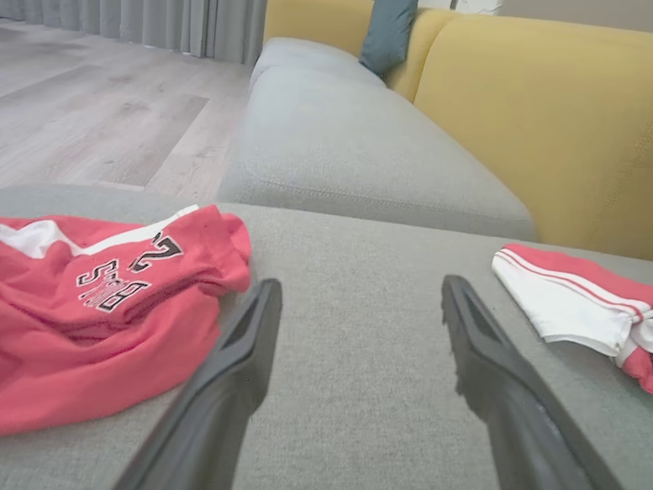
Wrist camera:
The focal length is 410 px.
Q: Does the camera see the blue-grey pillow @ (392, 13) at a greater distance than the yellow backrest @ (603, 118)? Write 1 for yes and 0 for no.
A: 1
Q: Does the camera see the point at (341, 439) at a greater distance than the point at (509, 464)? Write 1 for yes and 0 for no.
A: 1
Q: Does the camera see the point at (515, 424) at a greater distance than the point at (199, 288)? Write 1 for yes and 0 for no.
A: 0
